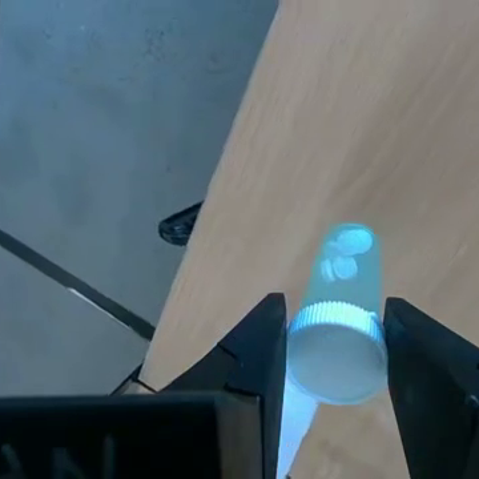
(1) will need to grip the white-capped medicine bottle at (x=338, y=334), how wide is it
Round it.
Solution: 2 cm
